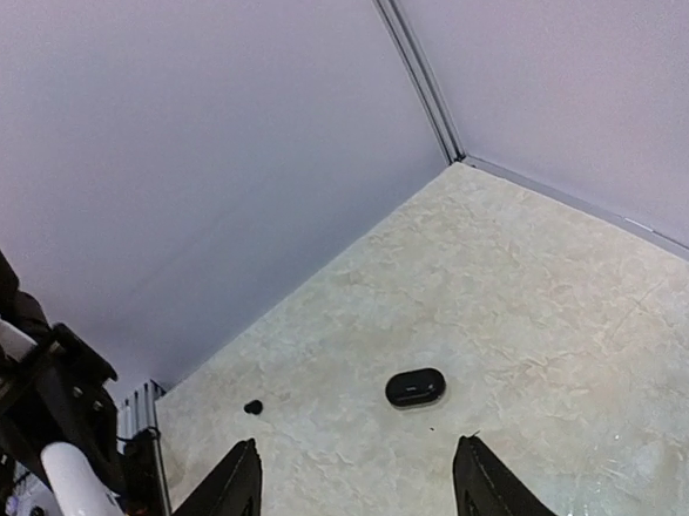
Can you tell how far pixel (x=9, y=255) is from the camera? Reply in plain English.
About 0.479 m.
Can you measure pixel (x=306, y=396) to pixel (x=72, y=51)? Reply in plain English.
I get 0.572 m.
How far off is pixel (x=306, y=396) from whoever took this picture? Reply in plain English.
It's roughly 0.496 m from the lens.
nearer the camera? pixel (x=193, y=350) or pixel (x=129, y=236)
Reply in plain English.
pixel (x=129, y=236)
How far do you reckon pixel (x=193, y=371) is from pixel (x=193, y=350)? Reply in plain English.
That's roughly 0.052 m.
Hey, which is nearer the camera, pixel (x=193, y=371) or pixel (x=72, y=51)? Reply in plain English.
It's pixel (x=72, y=51).
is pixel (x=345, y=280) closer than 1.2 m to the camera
yes
